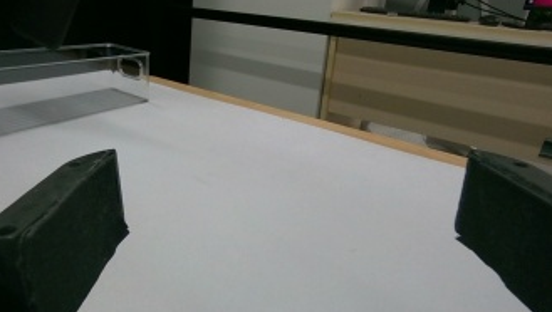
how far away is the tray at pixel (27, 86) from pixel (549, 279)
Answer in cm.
46.2 centimetres
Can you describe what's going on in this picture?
A pale tabletop with a wooden-coloured edge fills most of the view, with two dark gripper fingers reaching in from the left and right. A clear, see-through container sits at the upper left, and the space between the fingers is empty. Behind the table are a light panel, a wood-toned piece of furniture and some dark equipment on top of it.
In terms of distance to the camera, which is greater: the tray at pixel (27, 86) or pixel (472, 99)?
pixel (472, 99)
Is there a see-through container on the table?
Yes, there is.
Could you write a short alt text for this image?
Two dark gripper fingers open over a mostly bare white tabletop, with a transparent container off to the left.
